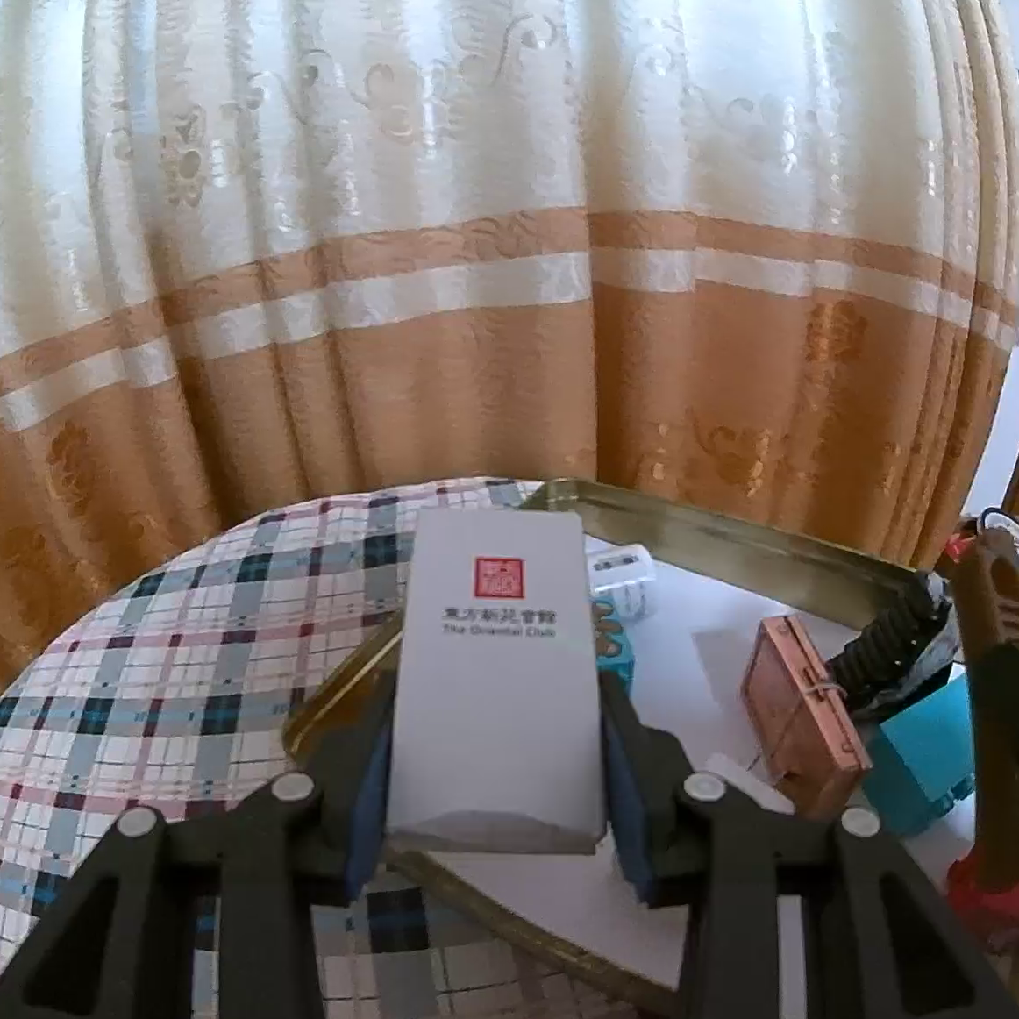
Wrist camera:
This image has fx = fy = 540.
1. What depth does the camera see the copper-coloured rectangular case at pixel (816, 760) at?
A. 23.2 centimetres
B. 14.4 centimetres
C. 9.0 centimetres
B. 14.4 centimetres
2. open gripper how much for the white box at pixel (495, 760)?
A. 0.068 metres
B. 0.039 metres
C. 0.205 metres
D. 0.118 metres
B. 0.039 metres
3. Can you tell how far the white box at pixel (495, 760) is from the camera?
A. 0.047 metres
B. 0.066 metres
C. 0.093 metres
C. 0.093 metres
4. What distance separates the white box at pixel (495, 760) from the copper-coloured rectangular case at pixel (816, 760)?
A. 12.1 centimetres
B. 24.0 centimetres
A. 12.1 centimetres
